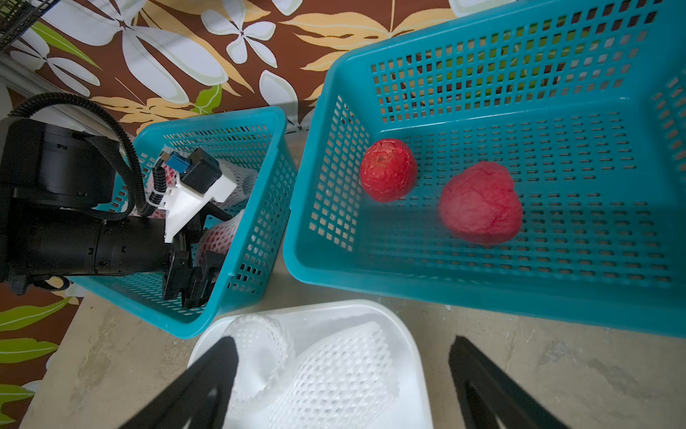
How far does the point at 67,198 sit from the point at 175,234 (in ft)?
0.274

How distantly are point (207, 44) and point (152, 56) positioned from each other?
11.1cm

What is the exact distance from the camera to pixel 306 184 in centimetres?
24.1

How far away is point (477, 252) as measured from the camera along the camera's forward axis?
0.828 feet

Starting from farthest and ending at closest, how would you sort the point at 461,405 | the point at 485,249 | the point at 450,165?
1. the point at 450,165
2. the point at 485,249
3. the point at 461,405

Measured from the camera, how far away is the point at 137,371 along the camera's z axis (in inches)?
14.56

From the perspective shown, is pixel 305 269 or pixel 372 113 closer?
pixel 305 269

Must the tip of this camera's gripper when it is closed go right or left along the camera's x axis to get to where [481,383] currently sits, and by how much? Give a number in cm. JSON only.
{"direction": "right", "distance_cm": 4.3}

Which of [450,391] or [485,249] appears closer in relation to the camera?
[450,391]

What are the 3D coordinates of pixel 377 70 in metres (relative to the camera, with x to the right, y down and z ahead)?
(0.044, -0.164, 0.297)

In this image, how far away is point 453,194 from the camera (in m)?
0.223

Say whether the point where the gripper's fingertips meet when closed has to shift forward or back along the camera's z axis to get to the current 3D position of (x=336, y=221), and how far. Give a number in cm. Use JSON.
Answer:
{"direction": "forward", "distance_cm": 17.7}

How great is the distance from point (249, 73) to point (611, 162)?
1.508 ft

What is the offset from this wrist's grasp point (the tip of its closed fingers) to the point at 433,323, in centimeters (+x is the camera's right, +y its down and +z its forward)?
(9.4, 5.4, 15.1)

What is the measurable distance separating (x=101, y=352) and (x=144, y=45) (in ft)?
1.567

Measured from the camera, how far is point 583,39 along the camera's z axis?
0.231m

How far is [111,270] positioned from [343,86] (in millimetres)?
313

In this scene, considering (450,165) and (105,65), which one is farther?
(105,65)

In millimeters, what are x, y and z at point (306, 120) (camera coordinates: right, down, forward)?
(-65, -159, 442)

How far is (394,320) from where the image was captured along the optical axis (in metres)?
0.201

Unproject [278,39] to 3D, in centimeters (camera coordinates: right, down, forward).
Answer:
(-8.3, -21.5, 31.8)

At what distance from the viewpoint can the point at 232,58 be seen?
1.165 ft

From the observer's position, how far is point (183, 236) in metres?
0.265

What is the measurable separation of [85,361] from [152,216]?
36.4 centimetres

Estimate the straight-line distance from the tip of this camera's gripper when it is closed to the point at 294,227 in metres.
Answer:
0.141

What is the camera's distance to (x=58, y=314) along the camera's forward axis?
51.3 cm

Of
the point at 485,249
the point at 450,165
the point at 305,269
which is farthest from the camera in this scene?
the point at 450,165
